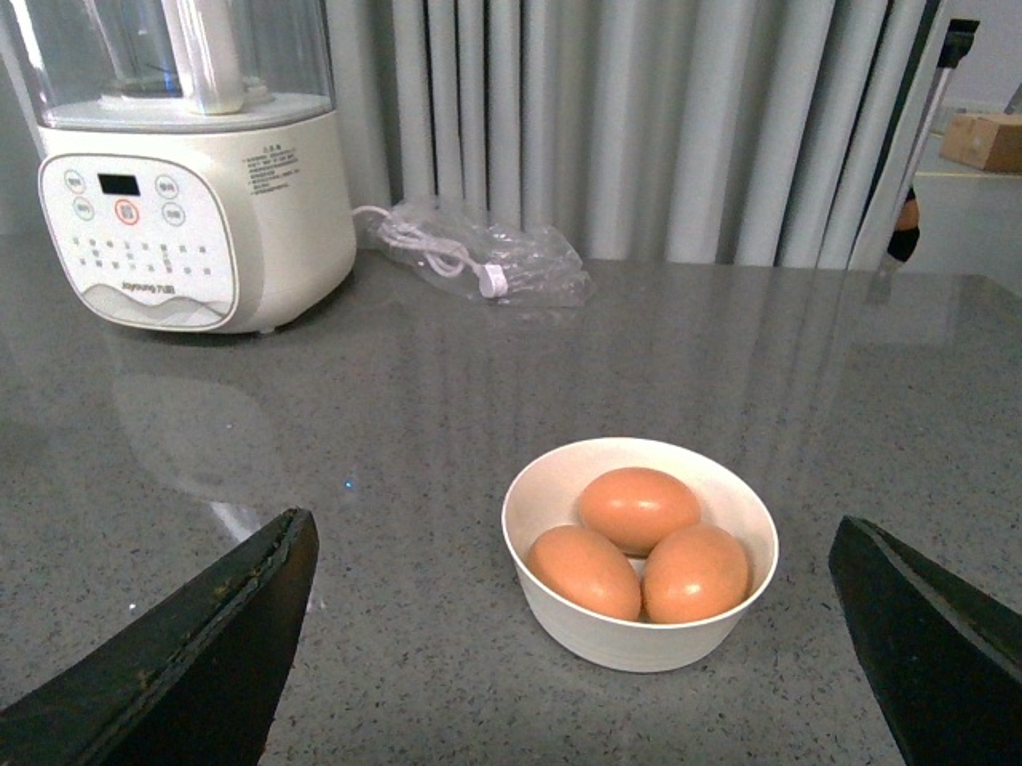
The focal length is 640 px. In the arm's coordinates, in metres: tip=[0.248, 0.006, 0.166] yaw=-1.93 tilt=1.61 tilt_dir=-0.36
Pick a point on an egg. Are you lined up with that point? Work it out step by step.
Egg: at (572, 559)
Where the gripper would land if lowered vertically: below the picture
Offset right in the picture ≈ 0.012 m
Offset up in the picture ≈ 0.123 m
Picture right, in the arm's axes = (cos(yaw), sin(yaw)) = (cos(-1.93), sin(-1.93)) = (-0.352, -0.936)
Picture up, in the arm's axes = (-sin(yaw), cos(yaw)) = (0.936, -0.352)
Move = offset right × picture right + offset up × picture up = 0.012 × (-0.352, -0.936) + 0.123 × (0.936, -0.352) = (0.111, -0.055) m
Goal = tip + move = (0.248, 0.006) + (0.111, -0.055) = (0.359, -0.049) m
Distance to move = √(0.111² + (-0.055)²) = 0.124 m
Lined up (within 0.02 m)? 0.124 ≥ 0.02, so no
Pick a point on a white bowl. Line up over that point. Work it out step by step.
White bowl: at (540, 495)
Where the gripper would land if lowered vertically: below the picture
Offset right in the picture ≈ 0.000 m
Offset up in the picture ≈ 0.173 m
Picture right, in the arm's axes = (cos(yaw), sin(yaw)) = (cos(-1.93), sin(-1.93)) = (-0.352, -0.936)
Picture up, in the arm's axes = (-sin(yaw), cos(yaw)) = (0.936, -0.352)
Move = offset right × picture right + offset up × picture up = 0.000 × (-0.352, -0.936) + 0.173 × (0.936, -0.352) = (0.162, -0.061) m
Goal = tip + move = (0.248, 0.006) + (0.162, -0.061) = (0.410, -0.055) m
Distance to move = √(0.162² + (-0.061)²) = 0.173 m
Lined up before moving (within 0.02 m)? 0.173 ≥ 0.02, so no
